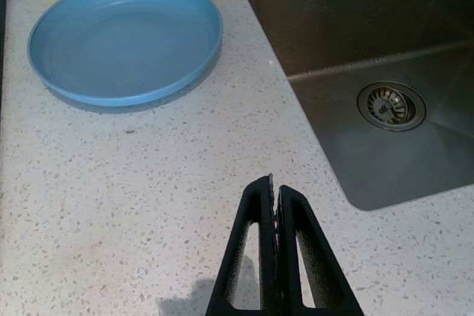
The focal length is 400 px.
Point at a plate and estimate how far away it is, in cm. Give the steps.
Position in the image: (125, 43)
Edges: (28, 49), (221, 49)
Apparent size = 221 - 28 = 193 px
Real size: about 19.3 cm
Distance = focal length * real size / apparent size = 400 * 19.3 / 193 = 40.0 cm
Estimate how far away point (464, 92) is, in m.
0.708
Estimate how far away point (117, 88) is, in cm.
39.6
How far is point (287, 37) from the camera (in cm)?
64.9
